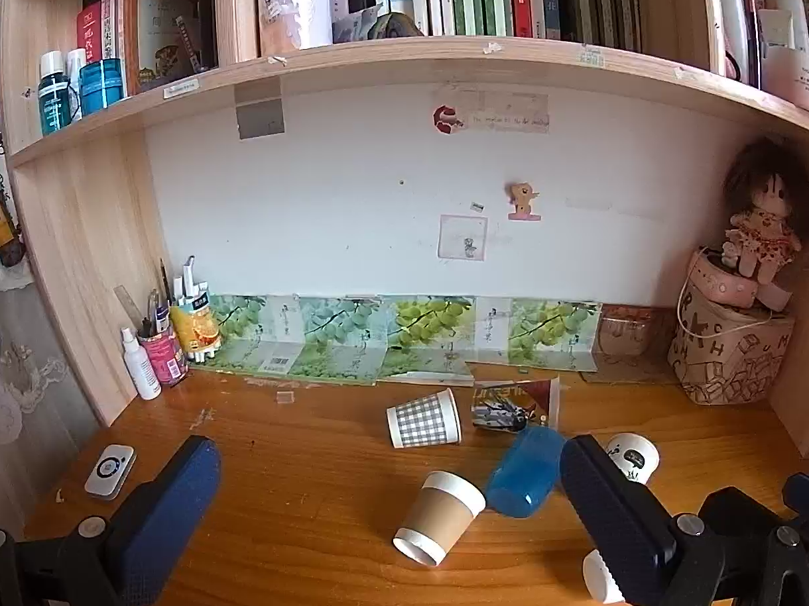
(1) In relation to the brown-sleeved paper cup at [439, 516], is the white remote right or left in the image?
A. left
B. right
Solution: A
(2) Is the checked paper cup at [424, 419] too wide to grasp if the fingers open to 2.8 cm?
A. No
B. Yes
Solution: B
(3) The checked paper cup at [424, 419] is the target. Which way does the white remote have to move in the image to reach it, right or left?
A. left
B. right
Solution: B
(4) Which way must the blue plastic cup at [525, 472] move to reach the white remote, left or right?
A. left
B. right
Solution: A
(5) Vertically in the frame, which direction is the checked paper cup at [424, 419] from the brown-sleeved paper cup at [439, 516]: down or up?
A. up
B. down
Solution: A
